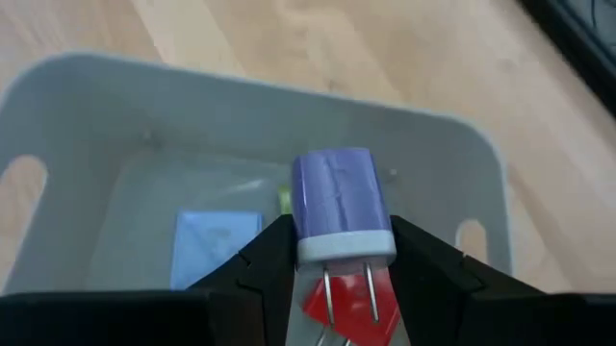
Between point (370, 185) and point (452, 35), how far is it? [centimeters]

approximately 24.1 centimeters

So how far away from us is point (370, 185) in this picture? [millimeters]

approximately 89 millimeters

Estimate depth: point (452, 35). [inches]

approximately 10.5 inches

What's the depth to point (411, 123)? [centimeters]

approximately 14.3 centimeters

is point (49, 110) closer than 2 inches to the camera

no

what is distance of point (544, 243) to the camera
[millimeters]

approximately 220 millimeters

